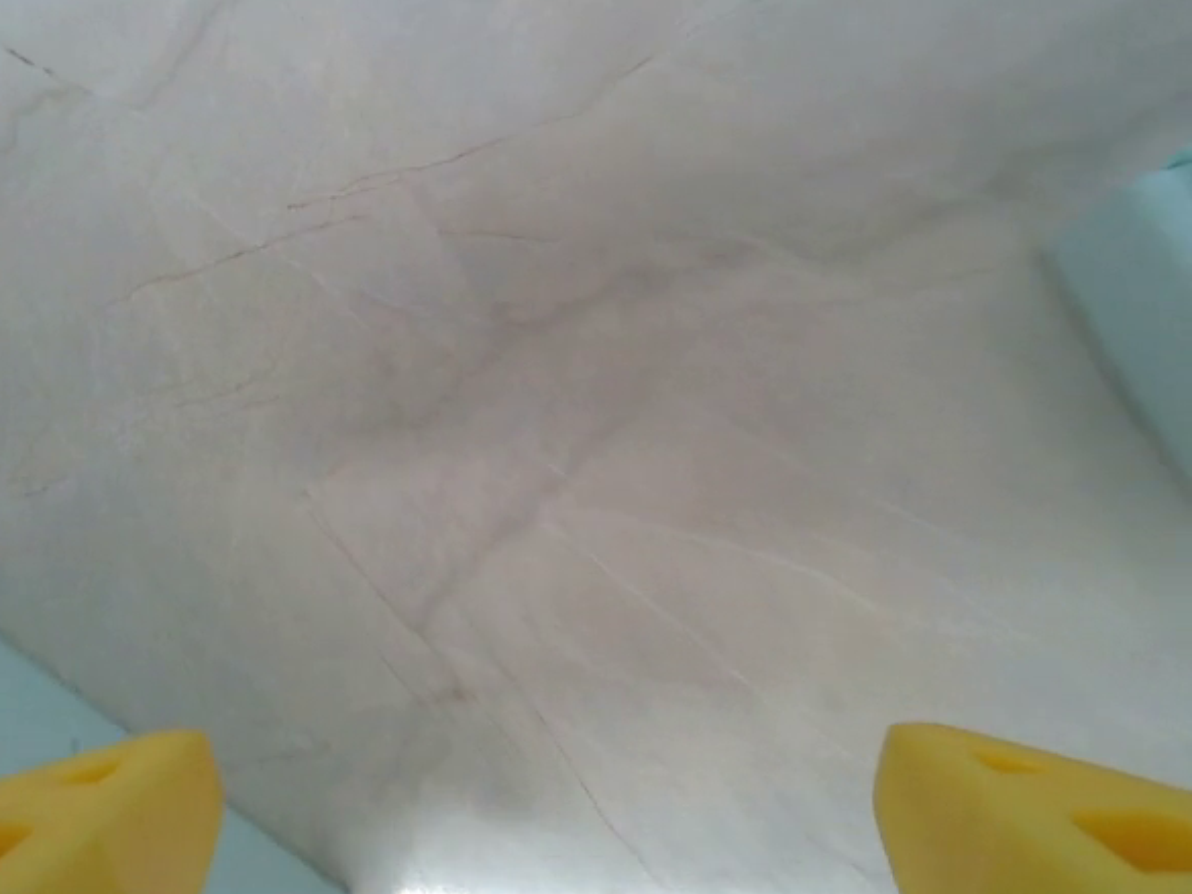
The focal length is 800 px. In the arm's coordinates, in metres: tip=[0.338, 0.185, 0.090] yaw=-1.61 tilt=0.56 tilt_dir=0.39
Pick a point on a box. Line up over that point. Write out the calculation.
Box: pixel (11, 691)
Going straight down, the gripper lands at: (635, 651)
Error right in the image ≈ -0.154 m
Error up in the image ≈ -0.014 m
Image right, in the arm's axes = (cos(yaw), sin(yaw)) = (cos(-1.61), sin(-1.61)) = (-0.039, -0.999)
Image up, in the arm's axes = (-sin(yaw), cos(yaw)) = (0.999, -0.039)
Move = error right · image right + error up · image up = -0.154 · (-0.039, -0.999) + (-0.014) · (0.999, -0.039) = (-0.008, 0.154) m
Goal = tip + move = (0.338, 0.185) + (-0.008, 0.154) = (0.330, 0.339) m
Length of the move = √((-0.008)² + 0.154²) = 0.154 m
Lined up before the move (within 0.02 m)? 0.154 ≥ 0.02, so no
